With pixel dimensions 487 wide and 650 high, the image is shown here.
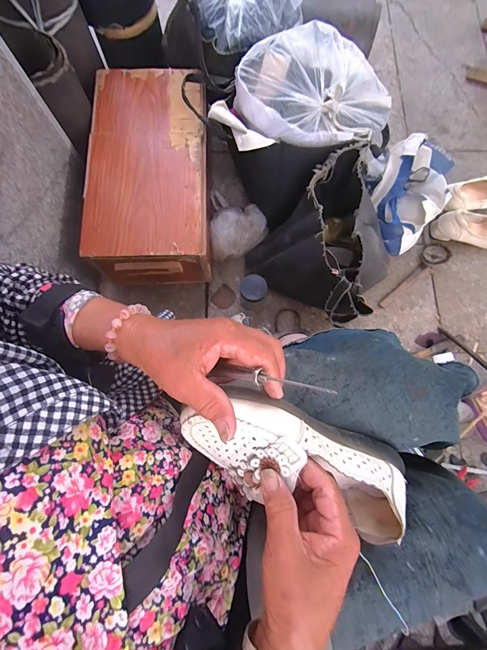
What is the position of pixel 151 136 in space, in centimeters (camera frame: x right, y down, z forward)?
(-20.4, -41.6, 67.7)

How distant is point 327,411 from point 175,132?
26.37 inches

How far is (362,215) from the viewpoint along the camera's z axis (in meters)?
0.587

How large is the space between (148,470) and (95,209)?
0.570m

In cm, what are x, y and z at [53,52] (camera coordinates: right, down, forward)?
(-36.4, -52.3, 58.8)

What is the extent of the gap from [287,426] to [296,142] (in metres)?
0.571

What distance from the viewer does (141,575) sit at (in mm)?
204

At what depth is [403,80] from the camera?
94.2cm

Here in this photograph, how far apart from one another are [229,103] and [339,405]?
653 millimetres

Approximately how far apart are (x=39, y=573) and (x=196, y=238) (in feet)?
1.799

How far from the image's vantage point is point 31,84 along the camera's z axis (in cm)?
56.4

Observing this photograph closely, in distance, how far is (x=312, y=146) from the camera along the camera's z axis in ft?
2.014

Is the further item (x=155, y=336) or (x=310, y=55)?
(x=310, y=55)

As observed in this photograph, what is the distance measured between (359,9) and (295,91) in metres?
0.446

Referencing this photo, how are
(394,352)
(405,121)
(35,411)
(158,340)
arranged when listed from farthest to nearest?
(405,121) > (394,352) > (158,340) > (35,411)

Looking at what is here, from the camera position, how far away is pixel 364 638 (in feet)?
0.900

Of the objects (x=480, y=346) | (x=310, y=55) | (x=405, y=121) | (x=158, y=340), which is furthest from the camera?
(x=405, y=121)

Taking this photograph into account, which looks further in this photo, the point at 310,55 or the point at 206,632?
the point at 310,55

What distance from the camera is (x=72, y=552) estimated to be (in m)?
0.181

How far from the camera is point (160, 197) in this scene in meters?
0.636

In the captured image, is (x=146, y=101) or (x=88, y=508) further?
(x=146, y=101)

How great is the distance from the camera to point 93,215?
0.624 metres

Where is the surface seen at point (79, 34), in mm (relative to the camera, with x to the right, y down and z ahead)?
(-353, -626, 661)
